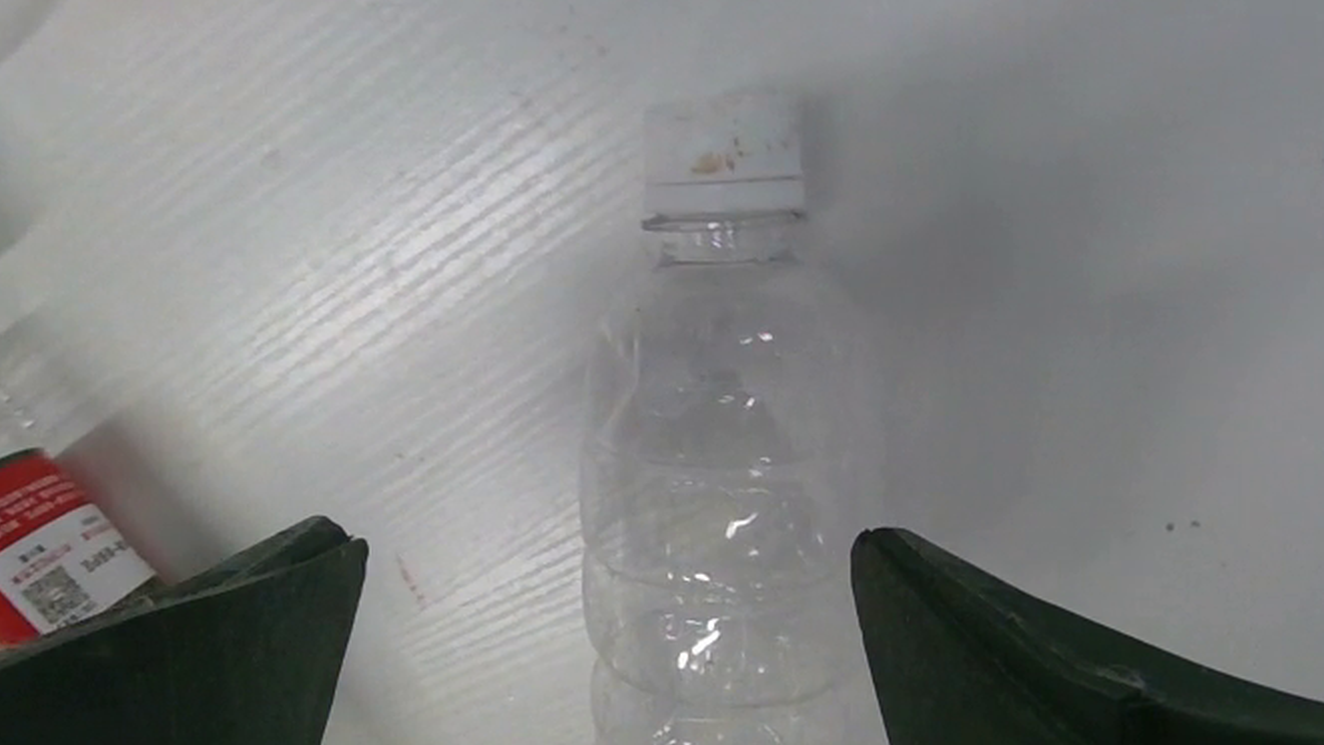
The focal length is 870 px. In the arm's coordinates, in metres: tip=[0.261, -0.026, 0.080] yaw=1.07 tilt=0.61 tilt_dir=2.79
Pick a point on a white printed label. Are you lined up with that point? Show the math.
White printed label: at (71, 571)
Going straight down, the gripper lands at: (635, 429)
Error right in the picture ≈ -0.128 m
Error up in the picture ≈ -0.029 m
Picture right, in the arm's axes = (cos(yaw), sin(yaw)) = (cos(1.07), sin(1.07)) = (0.480, 0.877)
Picture up, in the arm's axes = (-sin(yaw), cos(yaw)) = (-0.877, 0.480)
Move = error right · picture right + error up · picture up = -0.128 · (0.480, 0.877) + (-0.029) · (-0.877, 0.480) = (-0.036, -0.126) m
Goal = tip + move = (0.261, -0.026) + (-0.036, -0.126) = (0.225, -0.152) m
Distance to move = √((-0.036)² + (-0.126)²) = 0.131 m
Lined up (within 0.02 m)? 0.131 ≥ 0.02, so no
